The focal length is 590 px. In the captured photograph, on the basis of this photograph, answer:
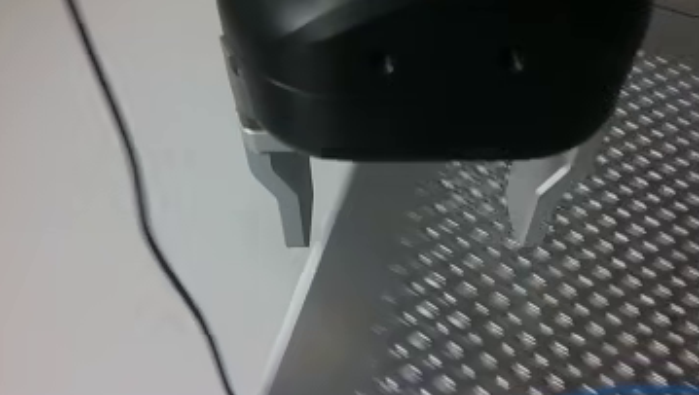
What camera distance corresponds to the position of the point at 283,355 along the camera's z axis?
325 mm

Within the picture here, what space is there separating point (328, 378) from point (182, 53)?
10.43 inches

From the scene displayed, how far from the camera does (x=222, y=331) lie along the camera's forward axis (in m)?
0.33

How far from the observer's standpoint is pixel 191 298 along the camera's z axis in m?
0.34

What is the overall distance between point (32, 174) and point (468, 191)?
0.28m

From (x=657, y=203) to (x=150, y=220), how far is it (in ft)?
1.10

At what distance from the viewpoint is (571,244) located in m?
0.38

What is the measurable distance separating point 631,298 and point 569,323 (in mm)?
48

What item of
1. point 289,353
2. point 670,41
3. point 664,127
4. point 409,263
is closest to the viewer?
point 289,353

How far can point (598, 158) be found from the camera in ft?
1.37

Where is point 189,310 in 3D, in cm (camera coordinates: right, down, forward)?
(-9.0, 6.4, 33.6)

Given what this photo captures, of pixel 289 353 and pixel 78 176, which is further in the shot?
pixel 78 176

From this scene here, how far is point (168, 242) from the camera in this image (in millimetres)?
359

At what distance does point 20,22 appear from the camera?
438 mm

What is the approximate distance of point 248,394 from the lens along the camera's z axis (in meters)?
0.31

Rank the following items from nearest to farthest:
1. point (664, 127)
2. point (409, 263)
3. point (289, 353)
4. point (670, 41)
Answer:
point (289, 353) < point (409, 263) < point (664, 127) < point (670, 41)

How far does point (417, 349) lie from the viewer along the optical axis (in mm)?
334

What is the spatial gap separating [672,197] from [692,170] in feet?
0.11

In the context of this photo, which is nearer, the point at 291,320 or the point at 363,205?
the point at 291,320

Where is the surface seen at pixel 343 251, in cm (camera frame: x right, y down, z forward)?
(-0.4, 3.3, 36.0)

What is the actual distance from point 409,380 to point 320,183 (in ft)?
0.45

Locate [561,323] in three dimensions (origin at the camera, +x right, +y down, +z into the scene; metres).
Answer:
(0.128, 0.076, 0.351)

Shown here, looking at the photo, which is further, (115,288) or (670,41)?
(670,41)
